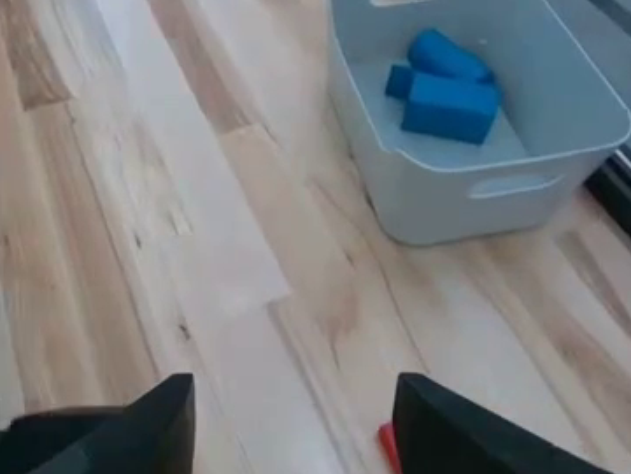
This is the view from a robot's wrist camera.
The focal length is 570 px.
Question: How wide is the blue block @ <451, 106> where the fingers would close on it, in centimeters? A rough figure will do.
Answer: Approximately 4 cm.

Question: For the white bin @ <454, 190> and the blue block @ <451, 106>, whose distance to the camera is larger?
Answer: It would be the blue block.

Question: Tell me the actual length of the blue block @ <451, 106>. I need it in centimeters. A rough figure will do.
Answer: 6 cm or so.

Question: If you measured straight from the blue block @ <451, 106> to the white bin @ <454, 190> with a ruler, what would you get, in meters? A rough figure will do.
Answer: Estimated: 0.11 m.

